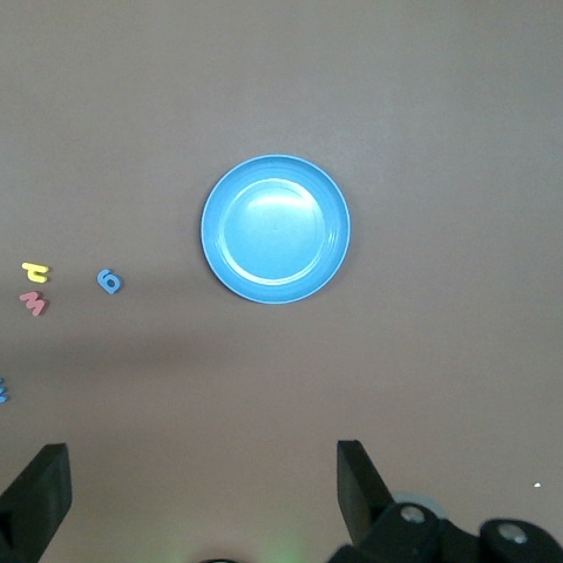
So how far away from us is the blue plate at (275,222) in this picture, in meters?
About 0.617 meters.
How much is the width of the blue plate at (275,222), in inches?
About 7.8 inches.
